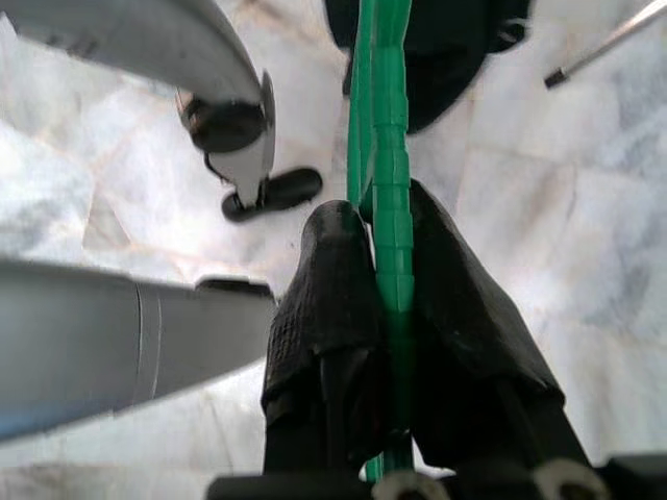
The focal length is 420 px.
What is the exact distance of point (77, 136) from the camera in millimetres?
848

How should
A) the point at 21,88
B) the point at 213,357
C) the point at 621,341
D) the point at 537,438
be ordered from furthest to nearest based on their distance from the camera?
1. the point at 21,88
2. the point at 621,341
3. the point at 213,357
4. the point at 537,438

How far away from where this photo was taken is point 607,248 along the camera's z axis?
2.452 ft

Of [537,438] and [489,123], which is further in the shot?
[489,123]

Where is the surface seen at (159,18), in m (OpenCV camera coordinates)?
(-0.115, -0.153, 0.283)

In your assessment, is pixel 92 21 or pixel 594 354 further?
pixel 594 354

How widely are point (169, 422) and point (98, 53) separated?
675mm

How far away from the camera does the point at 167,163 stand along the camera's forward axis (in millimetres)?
822

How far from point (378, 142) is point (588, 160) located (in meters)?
0.844

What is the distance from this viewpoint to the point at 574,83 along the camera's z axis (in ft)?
2.555

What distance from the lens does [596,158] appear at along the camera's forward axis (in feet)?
2.503

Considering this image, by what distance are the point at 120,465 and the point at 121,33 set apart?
77.2cm

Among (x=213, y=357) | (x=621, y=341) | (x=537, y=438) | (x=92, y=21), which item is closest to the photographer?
(x=537, y=438)

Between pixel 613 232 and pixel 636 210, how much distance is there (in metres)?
0.057

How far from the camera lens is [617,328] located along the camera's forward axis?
734 mm

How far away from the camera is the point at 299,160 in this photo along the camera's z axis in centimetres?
79.7

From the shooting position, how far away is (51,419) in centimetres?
21.9

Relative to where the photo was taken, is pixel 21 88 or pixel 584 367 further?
pixel 21 88

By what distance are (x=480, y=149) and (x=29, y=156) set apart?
890 mm

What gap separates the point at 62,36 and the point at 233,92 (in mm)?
149

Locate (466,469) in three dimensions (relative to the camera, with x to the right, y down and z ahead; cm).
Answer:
(2.1, 3.5, 6.5)

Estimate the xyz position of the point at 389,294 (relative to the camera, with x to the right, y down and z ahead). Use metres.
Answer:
(0.008, 0.007, 0.062)

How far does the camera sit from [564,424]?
66 mm
